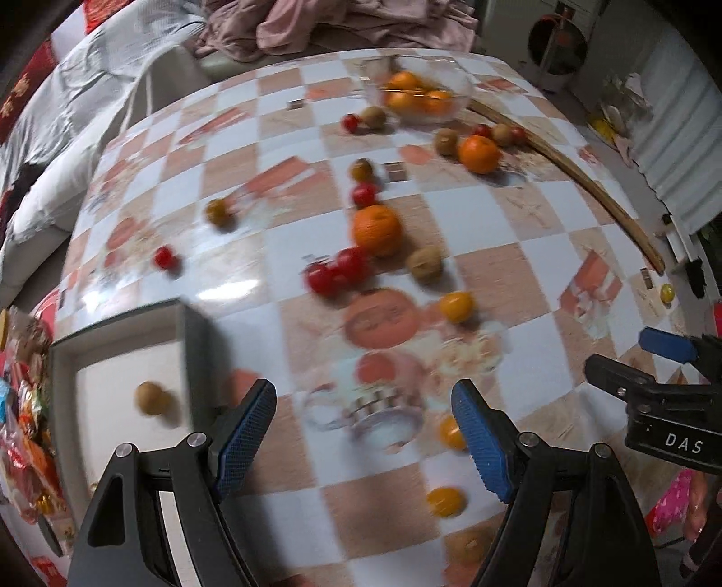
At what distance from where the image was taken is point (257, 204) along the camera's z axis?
0.713ft

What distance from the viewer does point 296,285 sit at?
19.3 centimetres

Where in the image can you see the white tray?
(61,361)

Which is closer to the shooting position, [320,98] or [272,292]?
[272,292]

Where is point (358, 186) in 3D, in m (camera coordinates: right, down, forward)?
(-0.004, -0.093, 0.199)

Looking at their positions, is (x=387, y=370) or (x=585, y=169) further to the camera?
(x=585, y=169)

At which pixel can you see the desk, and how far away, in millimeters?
(519, 217), 212 millimeters

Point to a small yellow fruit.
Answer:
(451, 432)

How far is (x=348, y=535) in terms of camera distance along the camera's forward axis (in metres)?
0.138

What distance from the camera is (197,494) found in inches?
1.95

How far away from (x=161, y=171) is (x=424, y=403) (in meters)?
0.376

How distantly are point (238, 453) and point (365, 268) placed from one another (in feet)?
0.450

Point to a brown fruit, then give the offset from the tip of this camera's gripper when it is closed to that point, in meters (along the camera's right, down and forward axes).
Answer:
(424,263), offset (0.039, -0.064, 0.043)

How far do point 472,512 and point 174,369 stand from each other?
0.772ft

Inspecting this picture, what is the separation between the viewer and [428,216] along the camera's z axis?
210 mm

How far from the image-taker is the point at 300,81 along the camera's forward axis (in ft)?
0.961

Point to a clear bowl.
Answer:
(460, 97)

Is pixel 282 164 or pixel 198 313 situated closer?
pixel 198 313

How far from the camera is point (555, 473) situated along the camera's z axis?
5.4cm

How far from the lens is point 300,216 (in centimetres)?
21.1

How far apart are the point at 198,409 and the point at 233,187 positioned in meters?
0.197

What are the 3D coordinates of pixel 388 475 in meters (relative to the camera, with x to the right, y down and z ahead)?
(0.016, 0.105, 0.152)
